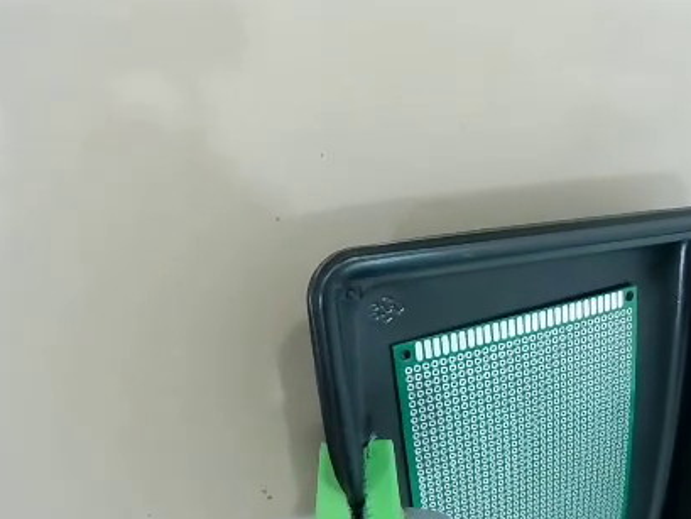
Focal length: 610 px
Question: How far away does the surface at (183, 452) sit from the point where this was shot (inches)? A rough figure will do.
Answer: approximately 5 inches

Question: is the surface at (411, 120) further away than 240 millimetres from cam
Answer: no

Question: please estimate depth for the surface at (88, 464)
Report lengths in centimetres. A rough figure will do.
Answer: approximately 13 centimetres

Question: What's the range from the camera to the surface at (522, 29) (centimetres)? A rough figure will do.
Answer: approximately 14 centimetres

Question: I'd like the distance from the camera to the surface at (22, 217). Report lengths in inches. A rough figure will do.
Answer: approximately 5 inches

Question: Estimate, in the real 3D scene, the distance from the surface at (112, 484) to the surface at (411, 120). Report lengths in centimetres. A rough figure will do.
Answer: approximately 11 centimetres

